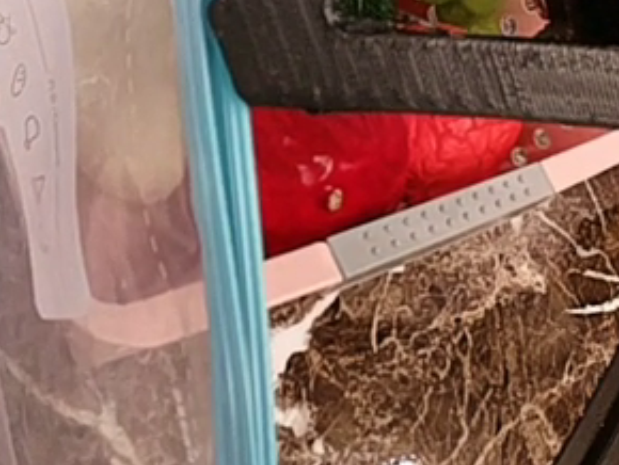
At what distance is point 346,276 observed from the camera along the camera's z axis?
17.5cm

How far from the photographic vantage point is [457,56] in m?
0.084

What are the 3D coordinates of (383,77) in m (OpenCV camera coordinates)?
(0.009, -0.019, 0.087)

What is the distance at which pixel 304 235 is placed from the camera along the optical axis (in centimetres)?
20.4

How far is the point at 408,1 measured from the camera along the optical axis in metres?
0.269

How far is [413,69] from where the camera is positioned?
86mm

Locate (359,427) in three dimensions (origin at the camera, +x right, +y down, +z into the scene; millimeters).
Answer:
(18, 68, 251)

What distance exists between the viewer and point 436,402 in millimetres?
265

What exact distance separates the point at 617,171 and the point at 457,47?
0.983 feet

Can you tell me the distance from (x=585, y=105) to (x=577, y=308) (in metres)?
0.243

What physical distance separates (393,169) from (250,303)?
0.127 metres

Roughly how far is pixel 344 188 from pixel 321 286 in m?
0.038

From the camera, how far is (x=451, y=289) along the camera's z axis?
0.941ft

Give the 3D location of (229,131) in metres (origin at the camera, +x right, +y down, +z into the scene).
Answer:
(-0.010, -0.013, 0.093)

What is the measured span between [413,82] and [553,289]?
9.48 inches

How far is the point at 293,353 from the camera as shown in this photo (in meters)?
0.254

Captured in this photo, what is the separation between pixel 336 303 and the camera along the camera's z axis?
10.50 inches

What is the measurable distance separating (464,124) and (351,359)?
0.091 meters
